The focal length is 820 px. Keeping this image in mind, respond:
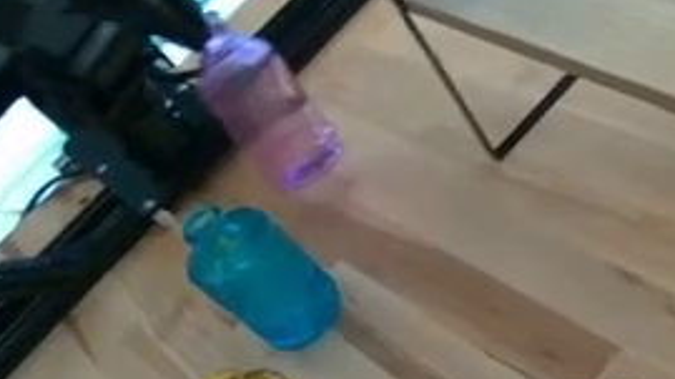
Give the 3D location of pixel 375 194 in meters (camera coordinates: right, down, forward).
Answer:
(0.031, 0.004, 0.629)

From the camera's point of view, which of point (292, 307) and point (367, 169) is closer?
point (292, 307)

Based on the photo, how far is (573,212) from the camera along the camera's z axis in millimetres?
508

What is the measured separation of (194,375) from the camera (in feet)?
2.01

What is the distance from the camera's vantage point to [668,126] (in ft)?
1.67

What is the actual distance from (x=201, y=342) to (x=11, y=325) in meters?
0.21

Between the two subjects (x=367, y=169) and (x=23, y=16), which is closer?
(x=23, y=16)

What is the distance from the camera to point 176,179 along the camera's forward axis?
76.2 cm

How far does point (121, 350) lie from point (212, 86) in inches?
8.95

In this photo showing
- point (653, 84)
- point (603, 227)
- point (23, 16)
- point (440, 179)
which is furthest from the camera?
point (440, 179)

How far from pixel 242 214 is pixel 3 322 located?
333mm

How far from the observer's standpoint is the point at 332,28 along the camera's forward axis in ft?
2.66

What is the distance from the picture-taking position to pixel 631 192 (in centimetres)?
49.3

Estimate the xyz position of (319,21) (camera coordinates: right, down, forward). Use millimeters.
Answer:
(-11, -157, 809)

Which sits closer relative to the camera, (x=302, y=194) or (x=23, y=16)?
(x=23, y=16)

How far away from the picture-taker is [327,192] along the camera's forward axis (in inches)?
26.08

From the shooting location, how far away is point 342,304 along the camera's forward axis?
57.2cm

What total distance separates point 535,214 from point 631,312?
0.11 metres

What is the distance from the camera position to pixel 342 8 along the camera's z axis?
81.3 cm

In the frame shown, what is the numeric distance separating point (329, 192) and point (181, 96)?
7.54 inches

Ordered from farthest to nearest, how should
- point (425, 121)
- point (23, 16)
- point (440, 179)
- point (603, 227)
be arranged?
1. point (425, 121)
2. point (440, 179)
3. point (23, 16)
4. point (603, 227)

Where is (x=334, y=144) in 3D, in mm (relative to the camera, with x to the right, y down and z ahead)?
(1, -33, 634)

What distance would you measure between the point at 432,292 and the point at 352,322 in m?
0.06
